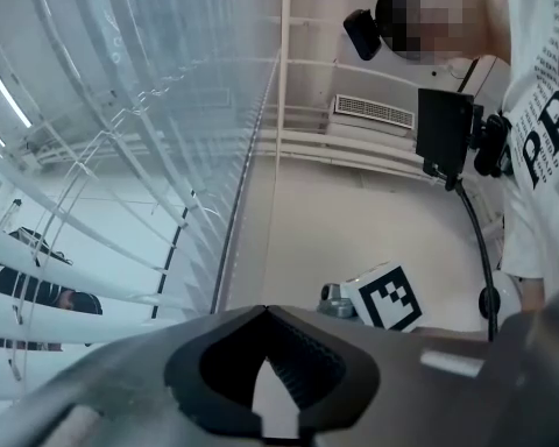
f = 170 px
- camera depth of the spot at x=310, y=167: 1.9 m
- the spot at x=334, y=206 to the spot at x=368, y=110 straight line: 1.0 m
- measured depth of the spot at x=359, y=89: 1.5 m
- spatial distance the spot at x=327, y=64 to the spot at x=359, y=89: 0.4 m
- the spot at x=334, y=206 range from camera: 1.7 m
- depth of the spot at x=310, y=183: 1.8 m
